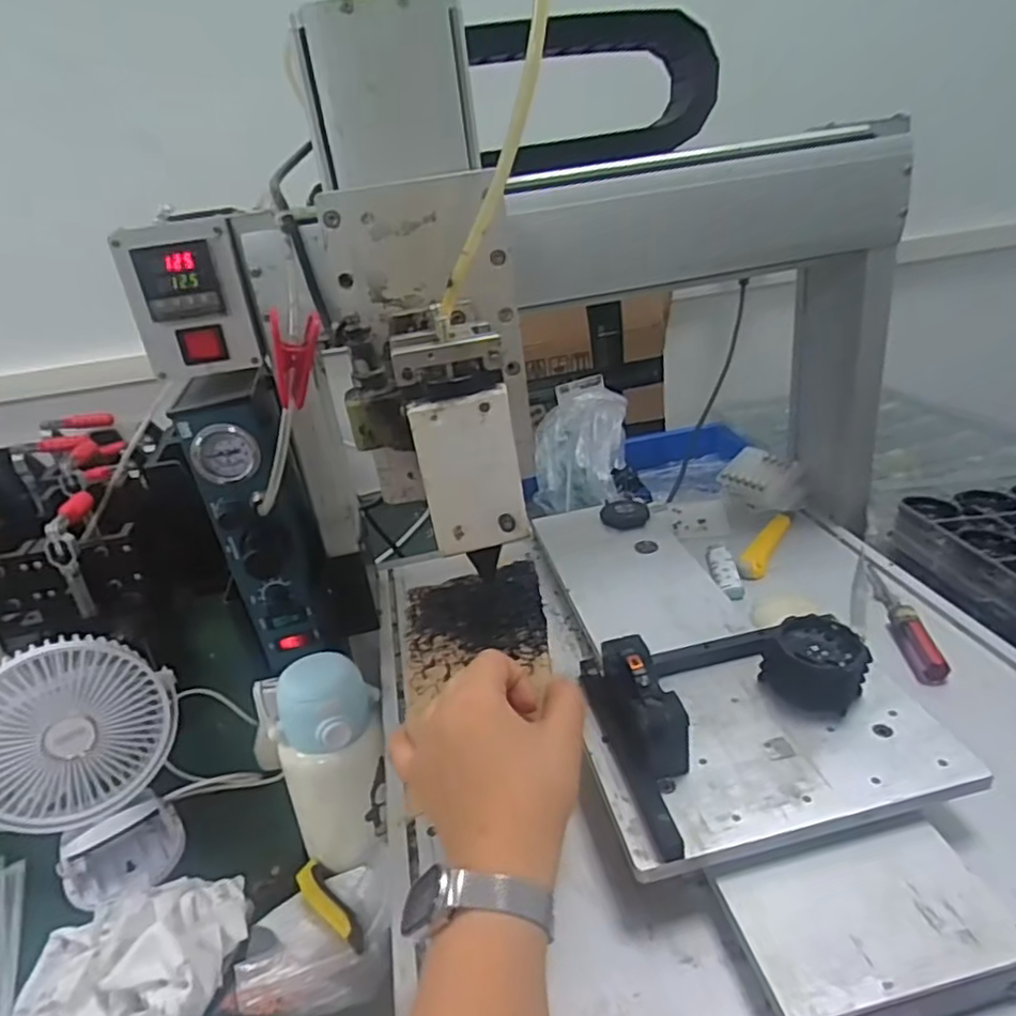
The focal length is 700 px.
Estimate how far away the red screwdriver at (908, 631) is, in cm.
54.5
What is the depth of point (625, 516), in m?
0.708
